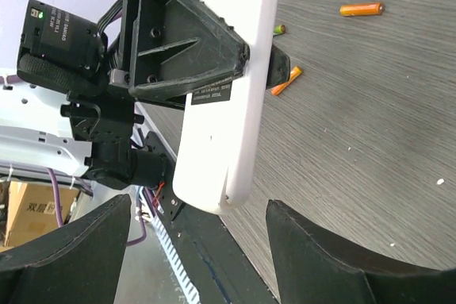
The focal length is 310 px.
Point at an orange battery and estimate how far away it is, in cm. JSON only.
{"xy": [373, 8], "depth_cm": 29.4}
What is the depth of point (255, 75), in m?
0.14
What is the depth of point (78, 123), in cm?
31.6
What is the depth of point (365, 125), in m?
0.29
